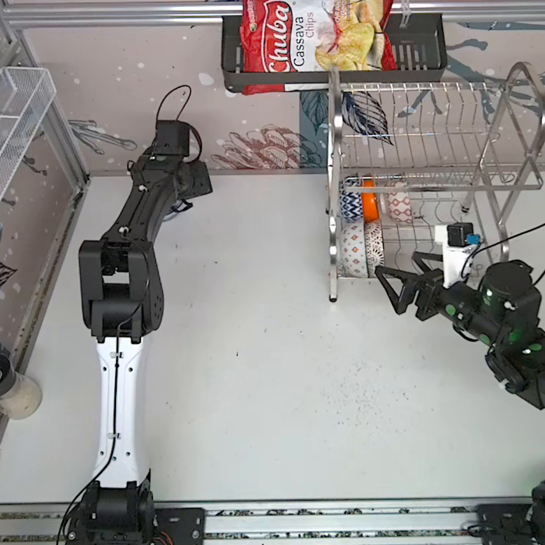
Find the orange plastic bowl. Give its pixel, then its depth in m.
(371, 210), 1.013 m
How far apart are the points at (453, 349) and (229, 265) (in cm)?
47.3
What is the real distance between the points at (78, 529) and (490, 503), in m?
0.614
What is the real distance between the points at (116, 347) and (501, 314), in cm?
49.8
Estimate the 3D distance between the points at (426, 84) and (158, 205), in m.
0.532
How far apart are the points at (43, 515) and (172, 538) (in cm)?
21.0
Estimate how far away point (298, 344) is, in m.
0.954
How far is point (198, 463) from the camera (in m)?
0.829
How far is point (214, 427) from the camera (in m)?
0.849
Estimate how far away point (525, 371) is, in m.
0.621
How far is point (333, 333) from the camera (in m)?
0.963
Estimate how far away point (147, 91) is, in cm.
112.9
